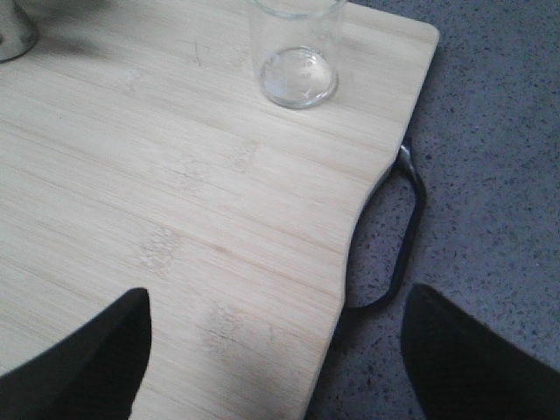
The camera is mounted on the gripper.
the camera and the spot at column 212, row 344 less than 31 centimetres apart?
Yep

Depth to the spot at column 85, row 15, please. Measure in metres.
Approximately 0.263 metres

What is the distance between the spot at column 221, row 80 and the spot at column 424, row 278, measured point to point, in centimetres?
Approximately 14.8 centimetres

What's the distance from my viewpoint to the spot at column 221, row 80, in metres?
Approximately 0.237 metres

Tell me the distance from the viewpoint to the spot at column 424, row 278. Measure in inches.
Approximately 8.0 inches

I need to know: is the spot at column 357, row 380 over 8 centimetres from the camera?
Yep

